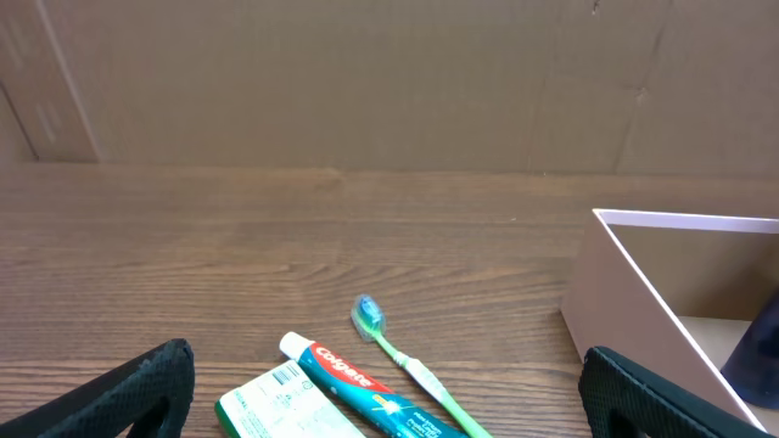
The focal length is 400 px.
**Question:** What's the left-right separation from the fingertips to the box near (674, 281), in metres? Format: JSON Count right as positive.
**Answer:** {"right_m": 0.243}

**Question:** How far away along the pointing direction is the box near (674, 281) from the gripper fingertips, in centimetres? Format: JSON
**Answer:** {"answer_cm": 20.7}

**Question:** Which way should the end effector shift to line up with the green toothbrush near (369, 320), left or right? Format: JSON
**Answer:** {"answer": "left"}

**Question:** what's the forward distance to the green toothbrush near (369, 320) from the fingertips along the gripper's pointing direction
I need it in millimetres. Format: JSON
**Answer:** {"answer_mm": 180}

